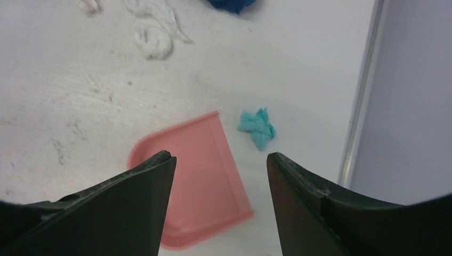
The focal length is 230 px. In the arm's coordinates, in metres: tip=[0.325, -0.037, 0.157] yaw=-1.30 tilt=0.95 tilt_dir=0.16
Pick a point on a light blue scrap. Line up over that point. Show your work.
Light blue scrap: at (257, 128)
Spot straight below the gripper: (203, 150)
Offset right in the image: about 0.068 m
Offset up in the image: about 0.028 m
Image right, in the arm's axes = (cos(yaw), sin(yaw)) = (cos(-1.30), sin(-1.30)) = (0.267, -0.964)
Image up, in the arm's axes = (-sin(yaw), cos(yaw)) = (0.964, 0.267)
Move = offset right * image right + offset up * image up = 0.068 * (0.267, -0.964) + 0.028 * (0.964, 0.267) = (0.045, -0.058) m
Goal = tip + move = (0.325, -0.037) + (0.045, -0.058) = (0.370, -0.095) m
Length of the move = sqrt(0.045^2 + (-0.058)^2) = 0.073 m
Already lined up (within 0.02 m)? 0.073 >= 0.02, so no
